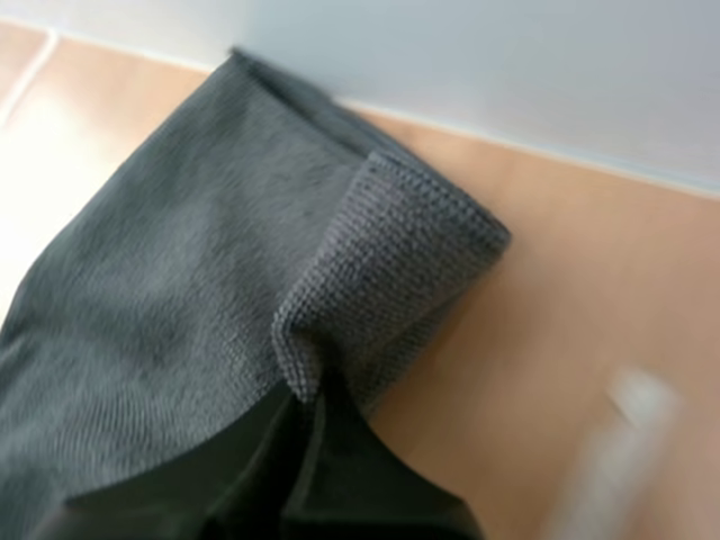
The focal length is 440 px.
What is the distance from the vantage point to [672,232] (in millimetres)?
125

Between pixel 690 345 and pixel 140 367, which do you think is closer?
pixel 690 345

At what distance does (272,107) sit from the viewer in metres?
0.19

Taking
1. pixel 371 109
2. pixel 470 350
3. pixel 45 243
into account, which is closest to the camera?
pixel 470 350

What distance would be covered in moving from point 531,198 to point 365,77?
3.57 inches

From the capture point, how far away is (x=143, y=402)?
0.17 metres

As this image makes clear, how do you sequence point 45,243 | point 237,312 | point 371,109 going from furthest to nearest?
point 45,243 > point 371,109 > point 237,312

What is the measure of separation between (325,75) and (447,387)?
141 millimetres

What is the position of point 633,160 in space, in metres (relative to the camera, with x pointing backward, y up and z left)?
(-0.135, 0.035, -0.084)

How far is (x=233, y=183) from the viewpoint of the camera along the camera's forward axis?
0.18m

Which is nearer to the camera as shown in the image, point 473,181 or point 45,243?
point 473,181

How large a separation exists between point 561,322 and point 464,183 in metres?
0.06

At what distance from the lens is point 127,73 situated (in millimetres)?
279

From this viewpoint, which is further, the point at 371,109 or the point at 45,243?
the point at 45,243

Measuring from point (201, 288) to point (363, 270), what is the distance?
0.279 feet

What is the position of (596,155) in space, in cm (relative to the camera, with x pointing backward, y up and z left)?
(-14.0, 3.8, -7.5)

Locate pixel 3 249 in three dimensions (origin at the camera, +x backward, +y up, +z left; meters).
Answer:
(-0.270, 0.016, 0.226)

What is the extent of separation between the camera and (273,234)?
16.8cm

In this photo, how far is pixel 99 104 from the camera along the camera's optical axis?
11.02 inches

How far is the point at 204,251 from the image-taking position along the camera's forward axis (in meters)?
0.17

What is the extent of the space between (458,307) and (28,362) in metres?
0.19

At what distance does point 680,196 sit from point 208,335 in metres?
0.16

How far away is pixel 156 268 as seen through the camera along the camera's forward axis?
0.18 metres
